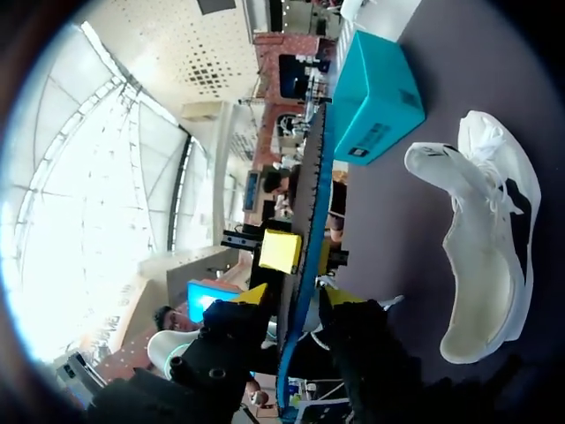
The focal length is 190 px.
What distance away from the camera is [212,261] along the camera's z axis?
6.786 m

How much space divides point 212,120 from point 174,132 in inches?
73.76

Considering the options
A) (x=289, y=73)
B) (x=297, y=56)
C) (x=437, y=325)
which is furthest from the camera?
(x=289, y=73)

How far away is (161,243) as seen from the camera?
6.047 metres

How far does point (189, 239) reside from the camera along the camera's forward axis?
279.57 inches

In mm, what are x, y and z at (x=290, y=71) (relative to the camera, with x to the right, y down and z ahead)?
(-202, -5188, 5119)

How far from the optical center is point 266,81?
522.3 cm

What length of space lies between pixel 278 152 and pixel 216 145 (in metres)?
2.476

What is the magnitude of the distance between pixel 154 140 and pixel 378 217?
8059mm

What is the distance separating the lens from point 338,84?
0.550 m

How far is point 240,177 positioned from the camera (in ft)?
24.879

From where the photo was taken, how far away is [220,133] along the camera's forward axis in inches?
247.02

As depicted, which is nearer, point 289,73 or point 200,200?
point 289,73

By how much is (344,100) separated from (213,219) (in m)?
7.403

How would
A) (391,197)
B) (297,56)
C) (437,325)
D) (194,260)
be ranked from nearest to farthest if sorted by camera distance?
(437,325) < (391,197) < (297,56) < (194,260)

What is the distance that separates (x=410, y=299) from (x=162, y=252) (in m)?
7.714

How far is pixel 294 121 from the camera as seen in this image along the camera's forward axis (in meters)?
5.433

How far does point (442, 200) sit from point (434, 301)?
0.179 m

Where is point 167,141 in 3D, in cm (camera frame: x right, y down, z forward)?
(-537.4, -315.4, 595.8)

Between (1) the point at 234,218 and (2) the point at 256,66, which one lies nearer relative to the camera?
(2) the point at 256,66

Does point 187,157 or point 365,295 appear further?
point 187,157

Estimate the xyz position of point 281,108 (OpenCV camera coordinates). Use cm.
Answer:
(-53.4, -401.4, 601.2)

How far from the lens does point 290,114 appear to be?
598.3 centimetres
